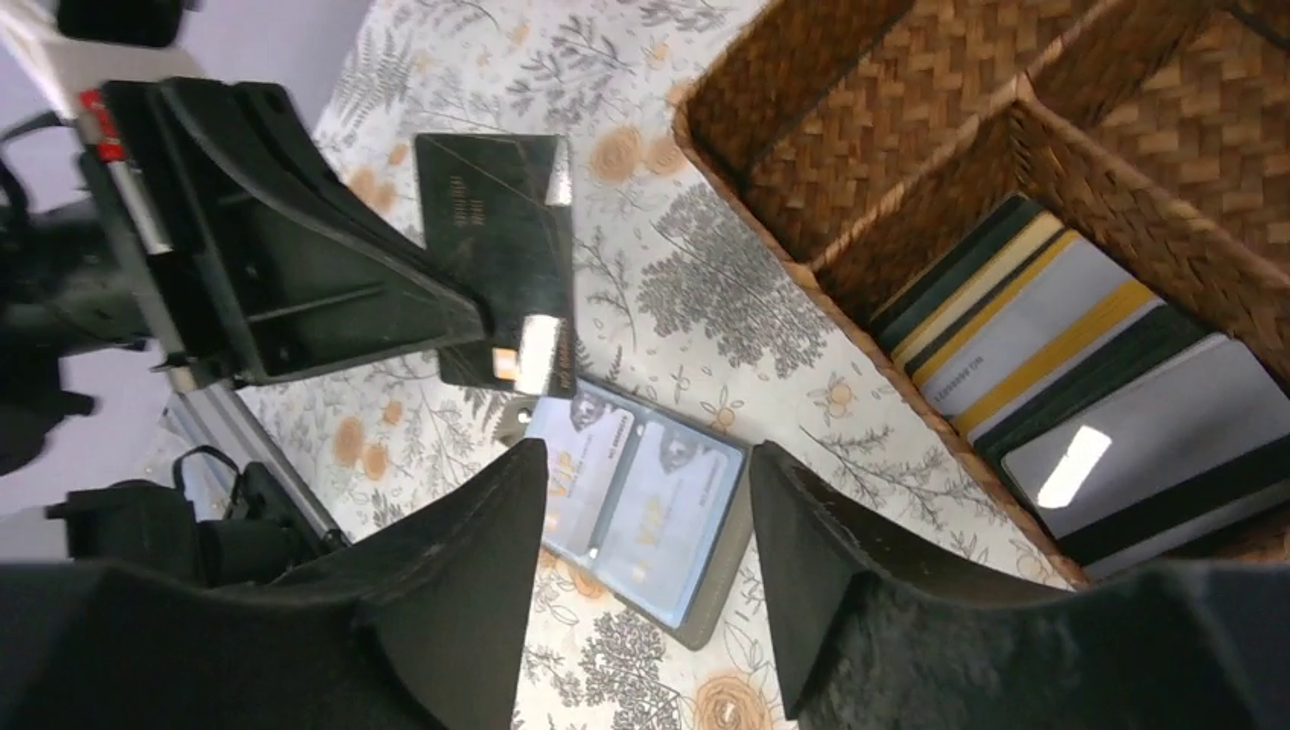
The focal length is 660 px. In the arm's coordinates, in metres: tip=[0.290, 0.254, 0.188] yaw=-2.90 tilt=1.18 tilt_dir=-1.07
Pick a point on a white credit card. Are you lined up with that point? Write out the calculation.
White credit card: pixel (679, 485)
Spot straight below the gripper: (866, 490)
Error right in the image ~ -0.091 m
Error up in the image ~ 0.005 m
Image right, in the arm's axes = (cos(yaw), sin(yaw)) = (cos(-2.90), sin(-2.90)) = (-0.971, -0.239)
Image up, in the arm's axes = (-sin(yaw), cos(yaw)) = (0.239, -0.971)
Move = error right * image right + error up * image up = -0.091 * (-0.971, -0.239) + 0.005 * (0.239, -0.971) = (0.090, 0.017) m
Goal = tip + move = (0.290, 0.254) + (0.090, 0.017) = (0.380, 0.271) m
Length of the move = sqrt(0.090**2 + 0.017**2) = 0.092 m
Lined up (within 0.02 m)? 0.092 >= 0.02, so no
